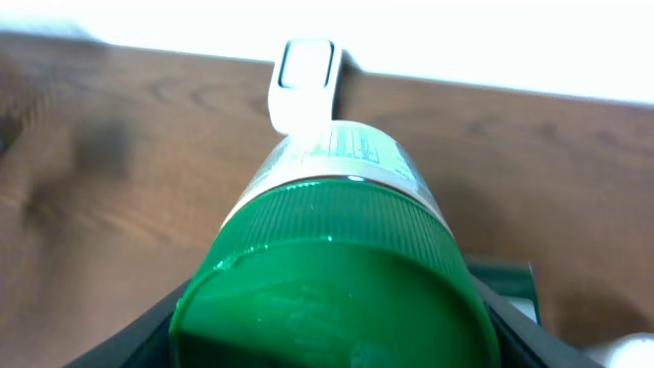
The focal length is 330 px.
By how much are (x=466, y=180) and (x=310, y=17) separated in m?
0.327

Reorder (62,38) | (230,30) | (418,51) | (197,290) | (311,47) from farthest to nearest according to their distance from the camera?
(62,38) > (230,30) > (418,51) > (311,47) > (197,290)

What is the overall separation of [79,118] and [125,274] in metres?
0.317

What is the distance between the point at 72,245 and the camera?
42.6 centimetres

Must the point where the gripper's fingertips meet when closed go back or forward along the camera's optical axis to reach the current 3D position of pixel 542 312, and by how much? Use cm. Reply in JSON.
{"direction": "forward", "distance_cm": 24.9}

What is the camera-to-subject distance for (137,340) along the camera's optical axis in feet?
0.195

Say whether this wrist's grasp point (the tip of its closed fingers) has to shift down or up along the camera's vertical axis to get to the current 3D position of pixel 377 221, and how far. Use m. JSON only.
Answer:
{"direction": "up", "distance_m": 0.028}

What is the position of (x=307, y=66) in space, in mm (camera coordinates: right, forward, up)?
(-23, 456, 159)

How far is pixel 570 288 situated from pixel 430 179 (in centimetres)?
19.2

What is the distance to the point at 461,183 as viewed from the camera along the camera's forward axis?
0.432m

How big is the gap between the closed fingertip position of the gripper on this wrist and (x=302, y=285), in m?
0.041

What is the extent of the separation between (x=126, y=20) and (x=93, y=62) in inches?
4.24

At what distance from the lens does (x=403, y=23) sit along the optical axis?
46.4 cm

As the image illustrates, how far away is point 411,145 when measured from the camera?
0.471m

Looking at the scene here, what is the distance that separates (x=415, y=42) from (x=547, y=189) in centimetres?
27.0

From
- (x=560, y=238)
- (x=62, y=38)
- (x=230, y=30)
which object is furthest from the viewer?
(x=62, y=38)

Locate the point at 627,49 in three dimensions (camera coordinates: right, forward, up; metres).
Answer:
(0.387, 0.419, 0.169)

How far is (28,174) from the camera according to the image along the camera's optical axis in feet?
1.625

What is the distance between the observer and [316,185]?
0.236ft

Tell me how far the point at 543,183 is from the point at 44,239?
0.655 m

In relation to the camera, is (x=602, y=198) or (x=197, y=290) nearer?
(x=197, y=290)

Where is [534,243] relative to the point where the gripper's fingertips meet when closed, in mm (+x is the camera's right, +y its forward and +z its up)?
(245, 287, -36)

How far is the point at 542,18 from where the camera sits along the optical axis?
0.412m

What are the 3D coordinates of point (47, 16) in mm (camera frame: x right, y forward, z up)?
(-548, 651, 328)

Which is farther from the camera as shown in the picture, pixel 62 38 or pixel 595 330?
pixel 62 38

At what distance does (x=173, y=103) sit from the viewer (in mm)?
552
